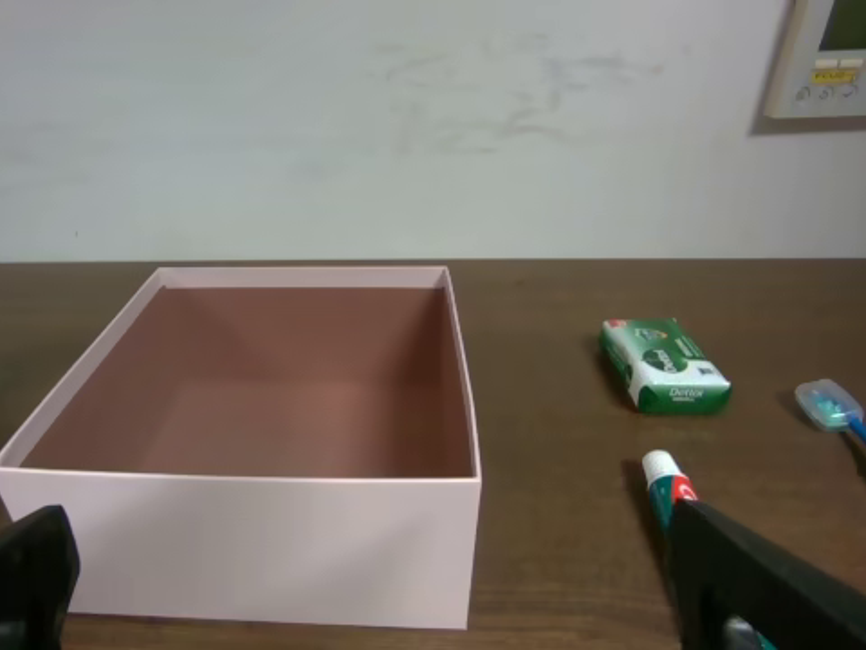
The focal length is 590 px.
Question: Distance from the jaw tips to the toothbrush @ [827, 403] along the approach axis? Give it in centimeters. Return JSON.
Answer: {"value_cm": 24.6}

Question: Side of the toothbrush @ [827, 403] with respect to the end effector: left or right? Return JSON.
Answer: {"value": "right"}

